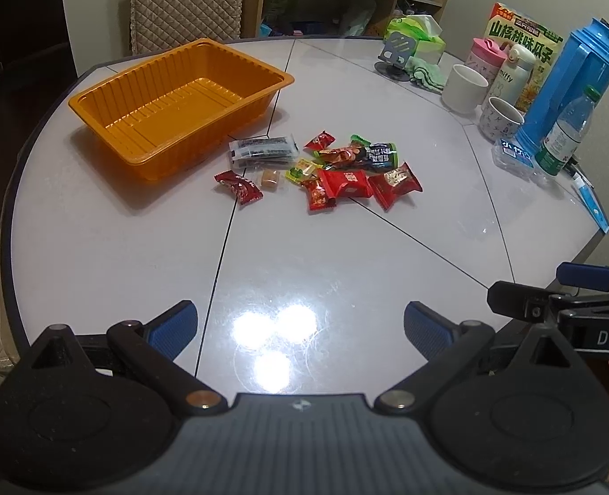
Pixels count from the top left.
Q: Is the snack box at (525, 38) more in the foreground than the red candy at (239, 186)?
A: nope
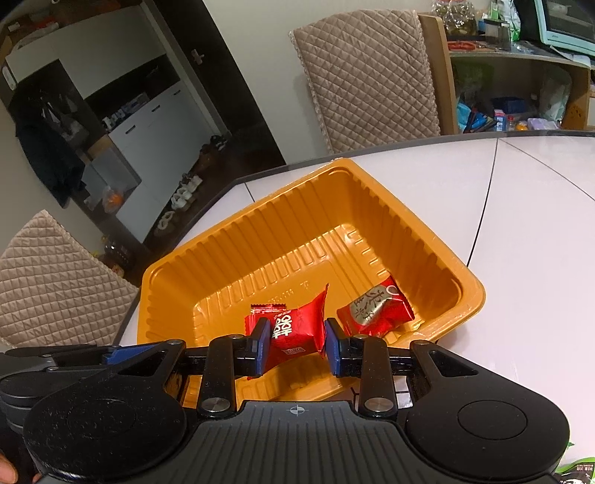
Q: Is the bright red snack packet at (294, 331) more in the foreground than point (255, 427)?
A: nope
